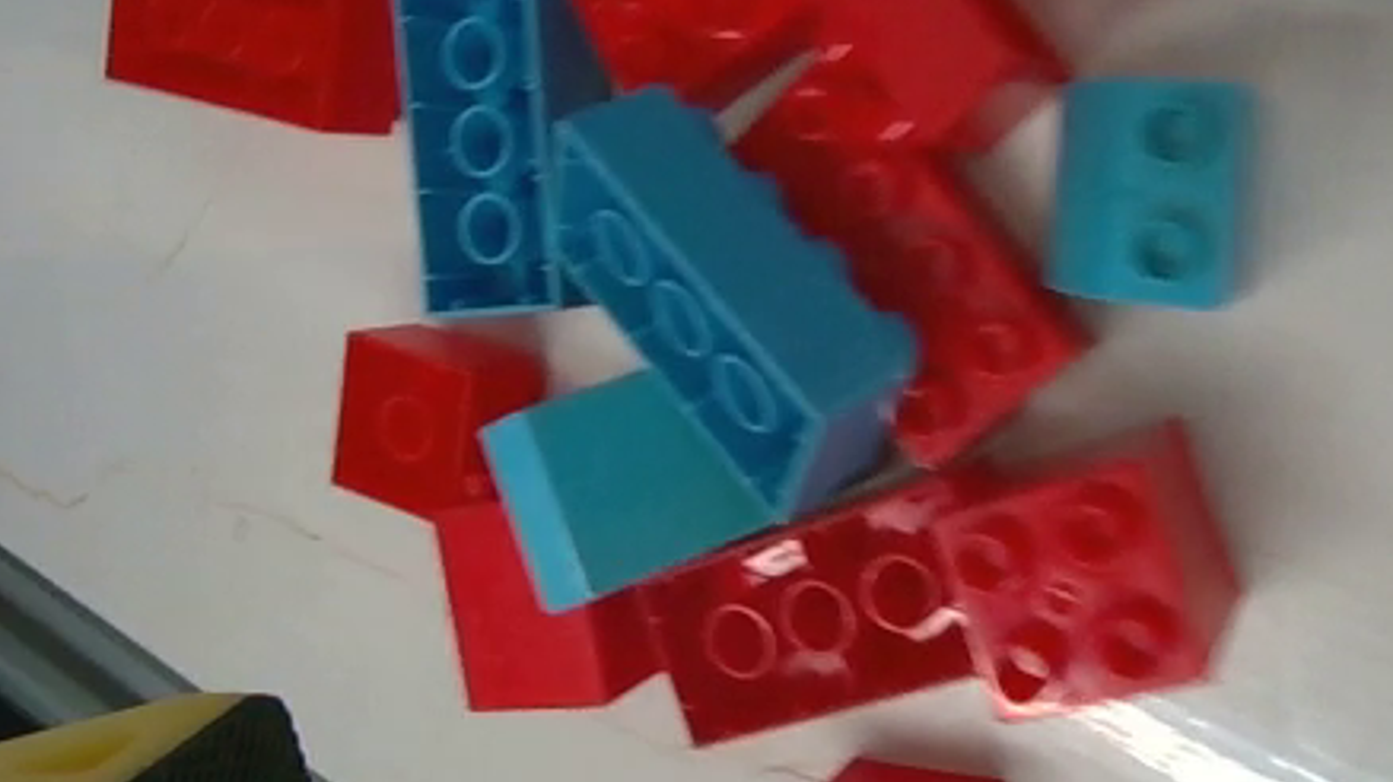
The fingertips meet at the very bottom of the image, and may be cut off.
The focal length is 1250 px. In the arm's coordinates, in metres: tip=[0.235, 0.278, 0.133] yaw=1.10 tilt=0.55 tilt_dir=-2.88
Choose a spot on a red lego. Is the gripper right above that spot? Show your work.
Red lego: at (275, 39)
Spot straight below the gripper: (1117, 525)
Gap right in the image: about -0.172 m
Gap up in the image: about 0.077 m
Image right, in the arm's axes = (cos(yaw), sin(yaw)) = (cos(1.10), sin(1.10)) = (0.454, 0.891)
Image up, in the arm's axes = (-sin(yaw), cos(yaw)) = (-0.891, 0.454)
Move = gap right * image right + gap up * image up = -0.172 * (0.454, 0.891) + 0.077 * (-0.891, 0.454) = (-0.147, -0.118) m
New position = tip + move = (0.235, 0.278) + (-0.147, -0.118) = (0.088, 0.160) m
Distance to move = sqrt((-0.147)^2 + (-0.118)^2) = 0.189 m
Lined up (within 0.02 m)? 0.189 >= 0.02, so no
